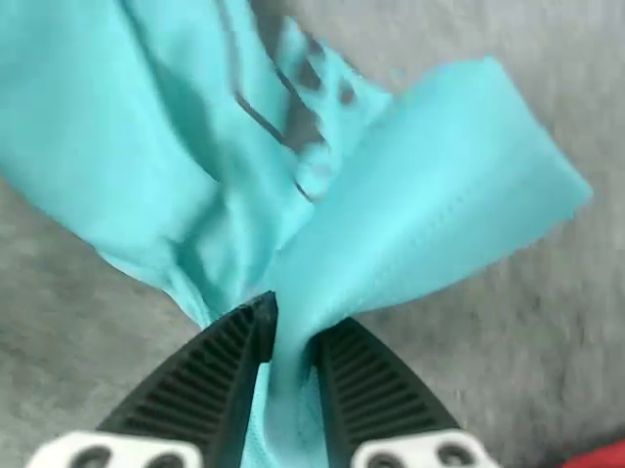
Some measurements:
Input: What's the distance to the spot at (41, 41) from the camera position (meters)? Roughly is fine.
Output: The camera is 0.18 m from the spot at (41, 41).
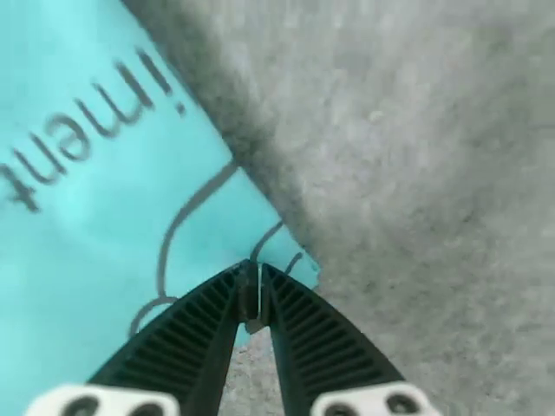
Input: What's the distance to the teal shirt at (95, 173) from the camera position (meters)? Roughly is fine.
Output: The camera is 0.12 m from the teal shirt at (95, 173).
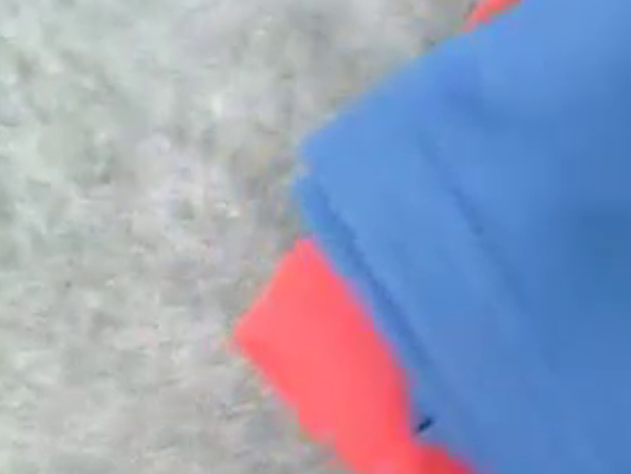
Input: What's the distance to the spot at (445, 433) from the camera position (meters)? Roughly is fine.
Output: The camera is 0.17 m from the spot at (445, 433).
